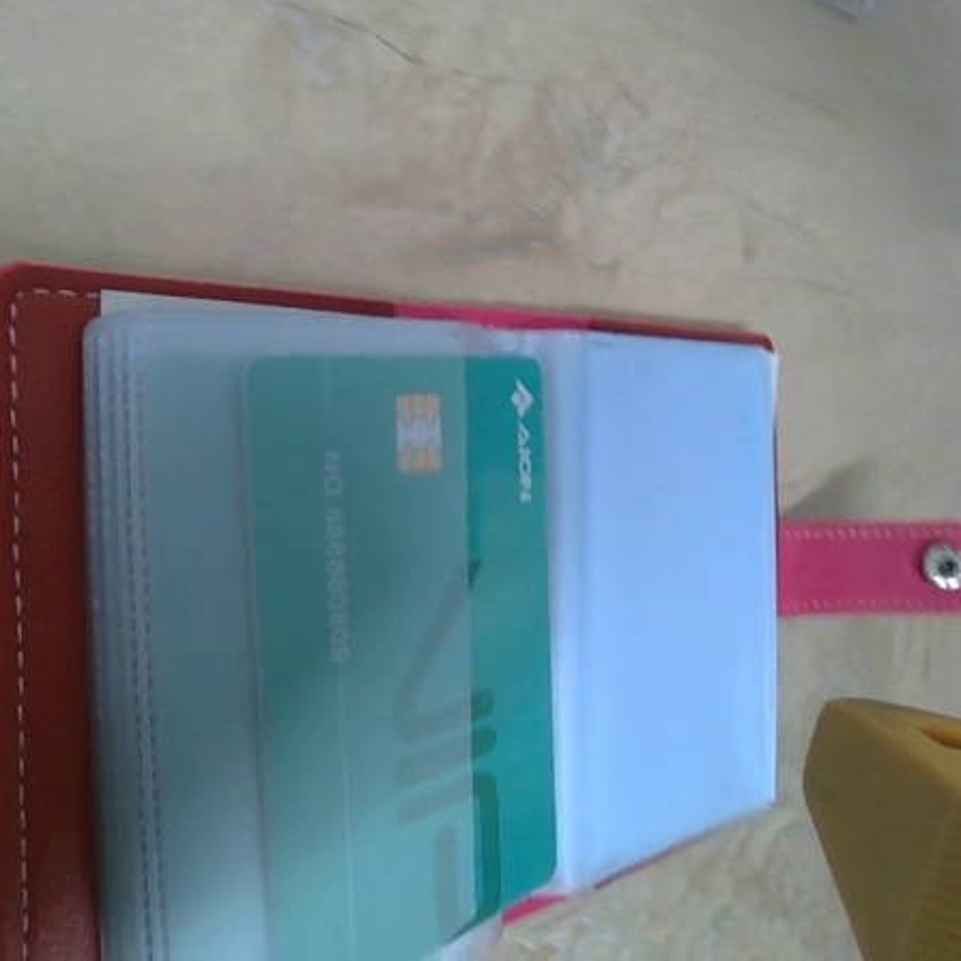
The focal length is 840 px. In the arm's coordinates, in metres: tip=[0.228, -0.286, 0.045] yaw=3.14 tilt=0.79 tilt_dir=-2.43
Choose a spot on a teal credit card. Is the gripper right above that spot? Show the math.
Teal credit card: pixel (396, 467)
Spot straight below the gripper: (321, 714)
Gap right in the image ≈ 0.011 m
Gap up in the image ≈ 0.031 m
Image right, in the arm's axes = (cos(yaw), sin(yaw)) = (cos(3.14), sin(3.14)) = (-1.000, 0.002)
Image up, in the arm's axes = (-sin(yaw), cos(yaw)) = (-0.002, -1.000)
Move = gap right * image right + gap up * image up = 0.011 * (-1.000, 0.002) + 0.031 * (-0.002, -1.000) = (-0.011, -0.031) m
Target = tip + move = (0.228, -0.286) + (-0.011, -0.031) = (0.217, -0.317) m
Length of the move = sqrt((-0.011)^2 + (-0.031)^2) = 0.033 m
Lined up (within 0.02 m)? 0.033 >= 0.02, so no
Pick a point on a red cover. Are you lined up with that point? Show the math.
Red cover: pixel (37, 310)
Spot straight below the gripper: (321, 714)
Gap right in the image ≈ -0.033 m
Gap up in the image ≈ 0.048 m
Image right, in the arm's axes = (cos(yaw), sin(yaw)) = (cos(3.14), sin(3.14)) = (-1.000, 0.002)
Image up, in the arm's axes = (-sin(yaw), cos(yaw)) = (-0.002, -1.000)
Move = gap right * image right + gap up * image up = -0.033 * (-1.000, 0.002) + 0.048 * (-0.002, -1.000) = (0.033, -0.048) m
Target = tip + move = (0.228, -0.286) + (0.033, -0.048) = (0.261, -0.334) m
Length of the move = sqrt(0.033^2 + (-0.048)^2) = 0.058 m
Lined up (within 0.02 m)? 0.058 >= 0.02, so no
